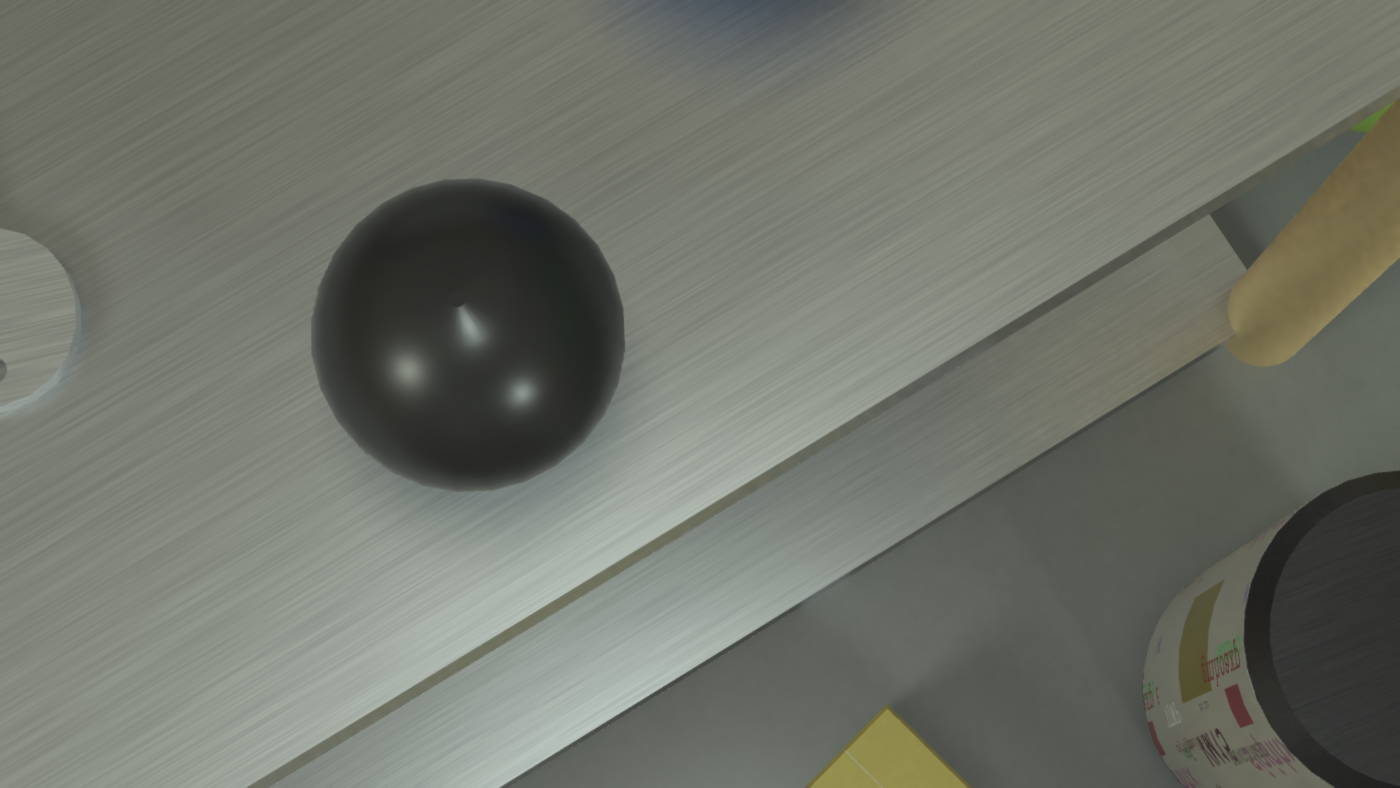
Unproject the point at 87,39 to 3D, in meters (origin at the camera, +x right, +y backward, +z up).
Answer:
(-0.091, -0.397, 0.052)

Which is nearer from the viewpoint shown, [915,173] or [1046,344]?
[915,173]

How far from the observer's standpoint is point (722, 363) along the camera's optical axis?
0.389 meters

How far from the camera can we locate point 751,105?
39.6cm

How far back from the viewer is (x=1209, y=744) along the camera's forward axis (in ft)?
1.877

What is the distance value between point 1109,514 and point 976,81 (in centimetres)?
26.2

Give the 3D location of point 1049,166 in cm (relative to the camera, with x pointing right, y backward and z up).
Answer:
(5.1, -39.5, 3.3)

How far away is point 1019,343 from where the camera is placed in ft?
2.087

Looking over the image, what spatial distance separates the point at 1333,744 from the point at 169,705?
0.776 ft

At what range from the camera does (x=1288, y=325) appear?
60.8 cm

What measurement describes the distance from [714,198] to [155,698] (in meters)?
0.108

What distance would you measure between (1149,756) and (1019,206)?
0.269 meters

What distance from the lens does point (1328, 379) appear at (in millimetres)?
649

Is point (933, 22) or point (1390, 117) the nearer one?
point (933, 22)

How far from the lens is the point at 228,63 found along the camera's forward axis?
1.302 feet

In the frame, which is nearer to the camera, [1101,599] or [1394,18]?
[1394,18]

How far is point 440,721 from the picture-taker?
0.617 metres
